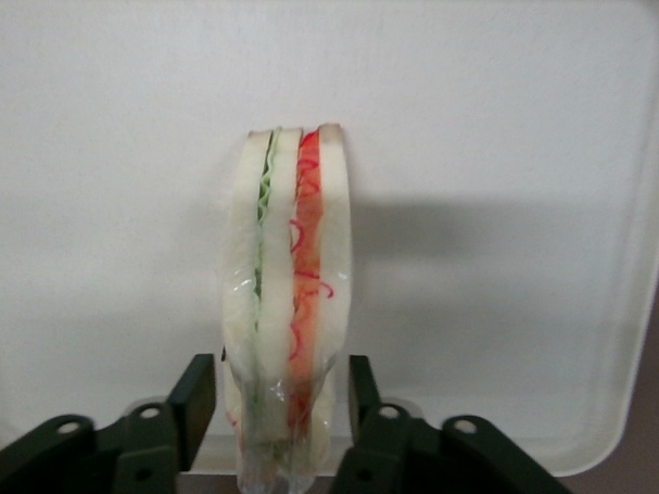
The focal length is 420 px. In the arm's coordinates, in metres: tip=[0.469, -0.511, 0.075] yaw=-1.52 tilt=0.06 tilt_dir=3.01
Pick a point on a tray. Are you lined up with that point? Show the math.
Tray: at (493, 98)
Going straight down, the gripper lands at: (283, 373)
Gap right in the image: about 0.099 m
Gap up in the image: about 0.108 m
Image right, in the arm's axes = (cos(yaw), sin(yaw)) = (cos(-1.52), sin(-1.52)) = (0.051, -0.999)
Image up, in the arm's axes = (-sin(yaw), cos(yaw)) = (0.999, 0.051)
Move = gap right * image right + gap up * image up = 0.099 * (0.051, -0.999) + 0.108 * (0.999, 0.051) = (0.113, -0.093) m
Target = tip + move = (0.469, -0.511) + (0.113, -0.093) = (0.582, -0.604) m
Length of the move = sqrt(0.113^2 + (-0.093)^2) = 0.146 m
Lined up (within 0.02 m)? 0.146 >= 0.02, so no
